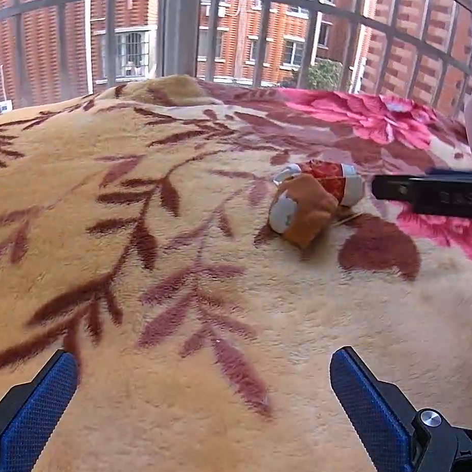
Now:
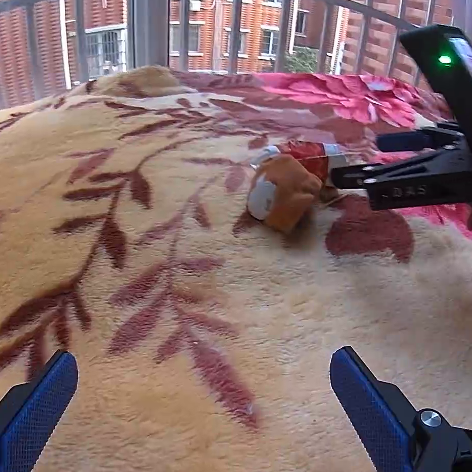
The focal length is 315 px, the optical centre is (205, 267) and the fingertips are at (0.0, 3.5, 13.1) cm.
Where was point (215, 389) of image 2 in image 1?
[234, 382]
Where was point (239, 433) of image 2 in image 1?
[254, 421]
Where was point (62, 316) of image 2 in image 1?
[94, 310]
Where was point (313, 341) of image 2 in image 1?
[322, 346]
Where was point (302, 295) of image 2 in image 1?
[314, 304]
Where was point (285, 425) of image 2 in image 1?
[294, 416]
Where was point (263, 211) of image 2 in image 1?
[283, 225]
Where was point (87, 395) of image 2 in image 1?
[118, 381]
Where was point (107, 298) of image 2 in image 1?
[138, 296]
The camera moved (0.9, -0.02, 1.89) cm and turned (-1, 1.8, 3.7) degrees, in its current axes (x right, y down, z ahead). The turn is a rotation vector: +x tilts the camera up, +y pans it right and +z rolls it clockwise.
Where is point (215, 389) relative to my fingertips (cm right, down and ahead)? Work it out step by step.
In image 1: (234, 382)
Lens distortion: too large to triangulate
Estimated depth ≈ 13.5 cm
Right of the camera ≈ 0.4 cm
Down from the camera ≈ 5.5 cm
Offset = (right, down, depth) - fingertips = (0.4, 5.5, 13.5) - (0.0, 3.5, 13.1) = (0.4, 2.0, 0.4) cm
Between the fingers? no
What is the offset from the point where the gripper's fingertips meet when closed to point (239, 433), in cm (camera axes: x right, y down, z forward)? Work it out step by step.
In image 1: (254, 421)
Lens distortion: too large to triangulate
Estimated depth ≈ 11.6 cm
Right of the camera ≈ 1.4 cm
Down from the camera ≈ 6.8 cm
Offset = (right, down, depth) - fingertips = (1.4, 6.8, 11.6) - (0.0, 3.5, 13.1) = (1.4, 3.3, -1.5) cm
Between the fingers? no
